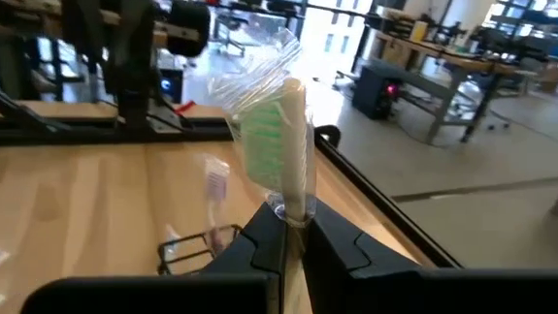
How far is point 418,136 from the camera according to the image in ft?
10.518

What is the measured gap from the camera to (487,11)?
3.751 meters

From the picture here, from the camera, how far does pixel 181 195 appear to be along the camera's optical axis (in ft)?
1.491

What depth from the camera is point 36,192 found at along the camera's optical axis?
0.398 metres

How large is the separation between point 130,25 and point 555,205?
3120mm

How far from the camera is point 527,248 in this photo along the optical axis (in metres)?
1.986

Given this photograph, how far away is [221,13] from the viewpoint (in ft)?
12.981

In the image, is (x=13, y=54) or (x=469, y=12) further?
(x=469, y=12)

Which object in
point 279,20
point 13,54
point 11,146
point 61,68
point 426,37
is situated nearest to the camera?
point 11,146

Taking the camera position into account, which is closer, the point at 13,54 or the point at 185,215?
the point at 185,215

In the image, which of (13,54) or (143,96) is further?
(13,54)

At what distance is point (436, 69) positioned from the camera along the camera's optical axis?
11.480 ft

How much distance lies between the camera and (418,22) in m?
3.308

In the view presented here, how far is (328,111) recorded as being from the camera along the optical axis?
333.7 centimetres

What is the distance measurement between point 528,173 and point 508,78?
109.9 cm

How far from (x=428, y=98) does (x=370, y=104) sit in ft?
2.227

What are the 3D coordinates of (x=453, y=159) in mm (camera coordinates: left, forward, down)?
(-1590, 2919, 22)

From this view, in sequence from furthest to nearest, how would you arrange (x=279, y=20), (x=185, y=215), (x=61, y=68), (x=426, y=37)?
(x=279, y=20) > (x=426, y=37) > (x=61, y=68) > (x=185, y=215)

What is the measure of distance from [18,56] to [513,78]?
433.9 centimetres

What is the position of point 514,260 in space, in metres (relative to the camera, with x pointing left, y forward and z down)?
(-1.362, 1.858, 0.598)

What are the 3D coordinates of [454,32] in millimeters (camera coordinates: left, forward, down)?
(-1997, 3628, -1419)

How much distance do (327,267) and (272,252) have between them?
0.046 ft
